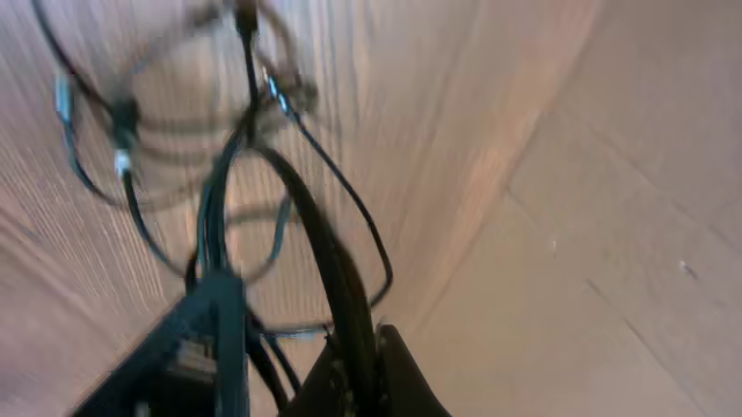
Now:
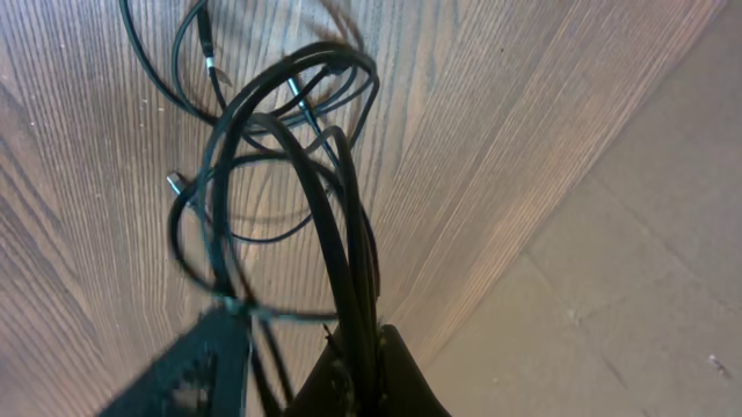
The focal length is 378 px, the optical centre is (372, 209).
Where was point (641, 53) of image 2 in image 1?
out of view
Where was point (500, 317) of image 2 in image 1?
[490, 257]
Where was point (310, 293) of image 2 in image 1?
[300, 263]
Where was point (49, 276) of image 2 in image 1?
[42, 287]
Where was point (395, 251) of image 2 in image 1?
[375, 211]
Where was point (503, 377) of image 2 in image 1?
[500, 311]
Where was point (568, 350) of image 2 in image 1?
[554, 278]
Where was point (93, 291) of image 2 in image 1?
[89, 294]
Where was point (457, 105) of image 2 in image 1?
[405, 57]
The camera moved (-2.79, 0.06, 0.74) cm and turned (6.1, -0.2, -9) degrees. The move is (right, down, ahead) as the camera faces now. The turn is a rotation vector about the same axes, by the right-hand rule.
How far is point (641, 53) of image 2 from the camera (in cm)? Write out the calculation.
Match in image 1: out of view, so can't triangulate
Depth by eye ≈ 35.5 cm
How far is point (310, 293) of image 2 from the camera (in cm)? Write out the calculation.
Match in image 1: (300, 263)
Lens distortion: small
Corrected for the turn = (300, 263) rotated by (-6.1, 0.2, 9) degrees = (289, 292)
Parallax in x = 289 - 310 = -21 px
Pixels from centre = 289 - 372 = -83 px
Depth = (focal length · move right - pixels from centre · move ahead) / parallax = (378 · (-2.79) - (-83) · 0.74) / (-21) = (-1054.62 - (-61.42)) / (-21) = -993.2 / (-21) = 47.3 cm
